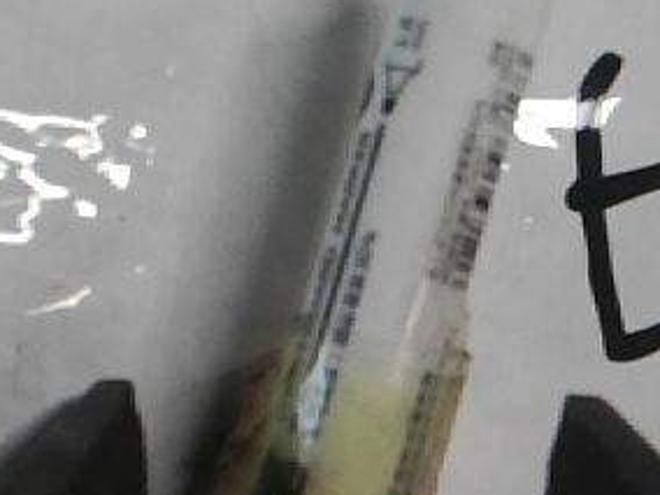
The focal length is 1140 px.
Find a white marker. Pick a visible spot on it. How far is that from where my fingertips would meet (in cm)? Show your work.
Where the fingertips would meet: at (341, 474), depth ≈ 11.6 cm
White marker: at (414, 312), depth ≈ 11.0 cm
Forward = object depth - fingertip depth = 11.0 - 11.6 = -0.6 cm
Right of the fingertips ≈ 0.7 cm
Down from the fingertips ≈ -1.7 cm
Distance = √(forward² + right² + down²) = √((-0.6)² + 0.7² + (-1.7)²) = 1.9 cm
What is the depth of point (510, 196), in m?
0.14
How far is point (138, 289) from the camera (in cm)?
11.4
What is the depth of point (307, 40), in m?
0.12
